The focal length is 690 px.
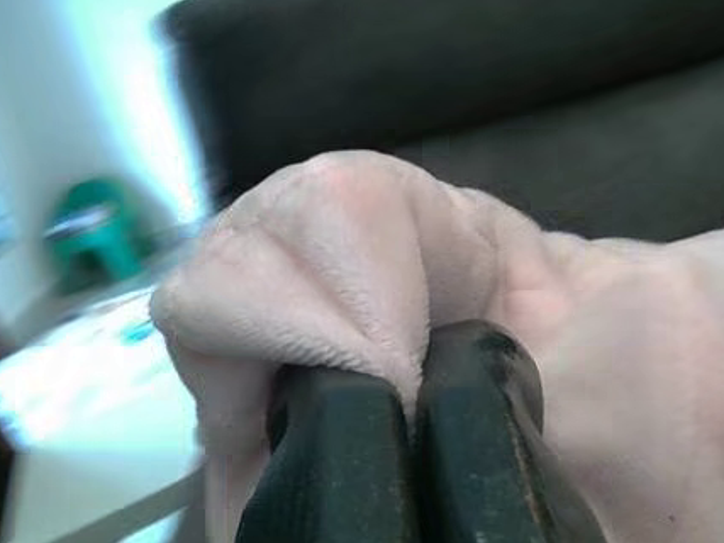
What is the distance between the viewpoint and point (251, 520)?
0.208 ft

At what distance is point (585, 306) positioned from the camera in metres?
0.123

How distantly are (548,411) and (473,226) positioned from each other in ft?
0.107

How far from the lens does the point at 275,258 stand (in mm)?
95

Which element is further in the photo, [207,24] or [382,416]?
[207,24]

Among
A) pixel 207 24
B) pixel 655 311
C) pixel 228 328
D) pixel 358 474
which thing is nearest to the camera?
pixel 358 474

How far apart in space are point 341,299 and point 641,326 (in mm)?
57

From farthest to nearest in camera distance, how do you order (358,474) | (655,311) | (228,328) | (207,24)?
(207,24) → (655,311) → (228,328) → (358,474)

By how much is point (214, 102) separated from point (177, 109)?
5.1cm

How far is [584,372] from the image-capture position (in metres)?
0.109

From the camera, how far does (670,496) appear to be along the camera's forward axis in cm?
9.4

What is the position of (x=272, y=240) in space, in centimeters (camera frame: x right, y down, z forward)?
(-1.3, -0.4, 9.7)

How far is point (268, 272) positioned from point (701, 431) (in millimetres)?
67

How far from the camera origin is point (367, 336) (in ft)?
0.269

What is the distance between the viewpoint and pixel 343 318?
84 mm

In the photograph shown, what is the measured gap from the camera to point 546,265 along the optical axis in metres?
0.131

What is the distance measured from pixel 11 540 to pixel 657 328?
0.995 meters

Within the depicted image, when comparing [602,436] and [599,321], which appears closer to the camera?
[602,436]

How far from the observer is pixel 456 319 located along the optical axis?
0.332 ft

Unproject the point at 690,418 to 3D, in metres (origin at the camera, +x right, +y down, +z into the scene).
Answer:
(0.048, 0.022, 0.101)

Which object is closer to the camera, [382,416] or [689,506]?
[382,416]

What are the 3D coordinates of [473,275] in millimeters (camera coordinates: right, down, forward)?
(17, 1, 107)

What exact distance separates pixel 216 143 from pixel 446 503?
0.702m
